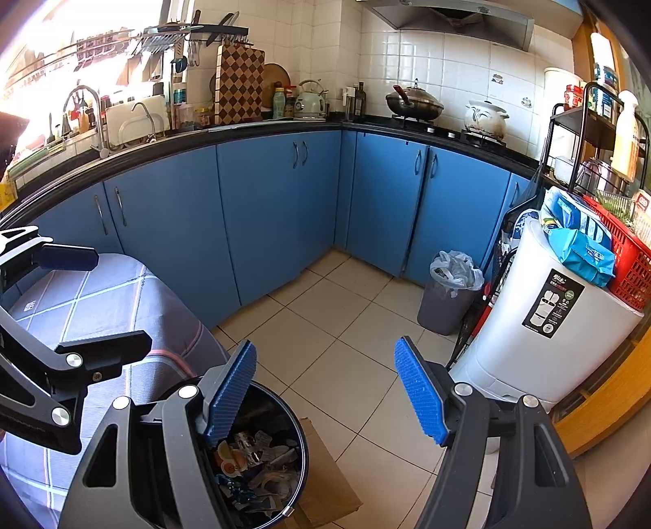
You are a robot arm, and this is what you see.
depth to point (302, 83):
1.192 metres
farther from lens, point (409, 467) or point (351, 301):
point (351, 301)
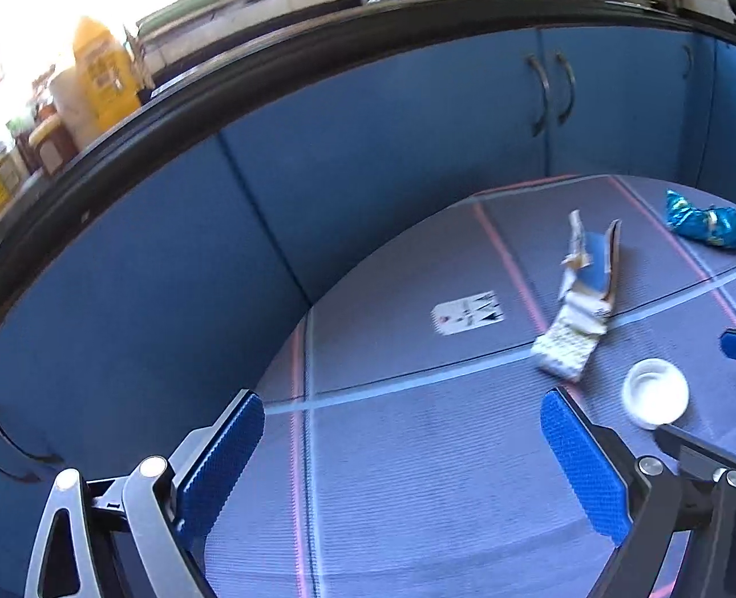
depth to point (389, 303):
0.249 metres
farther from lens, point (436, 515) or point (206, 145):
point (206, 145)
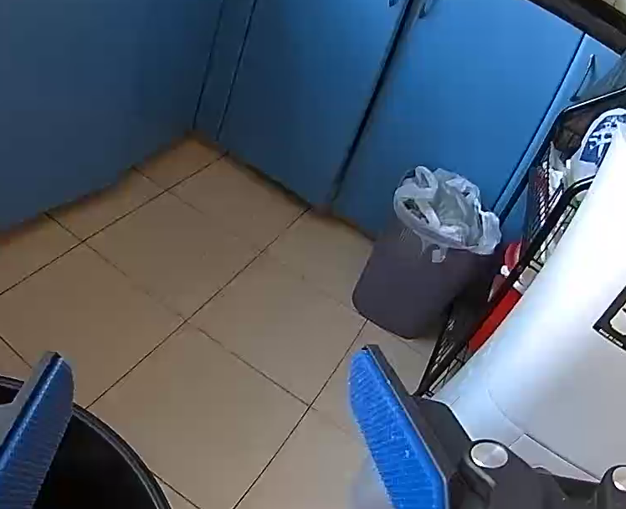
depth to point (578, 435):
0.539 metres
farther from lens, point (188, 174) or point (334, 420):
point (188, 174)
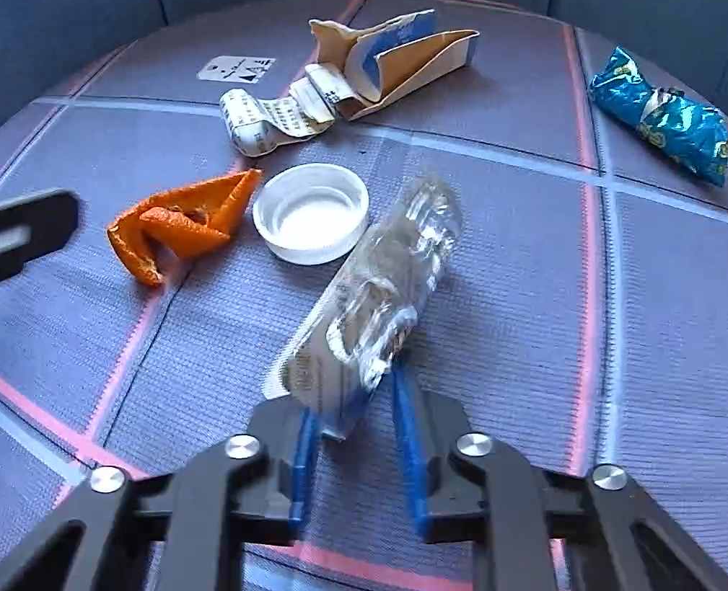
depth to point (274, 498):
0.072 metres
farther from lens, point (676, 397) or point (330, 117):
point (330, 117)
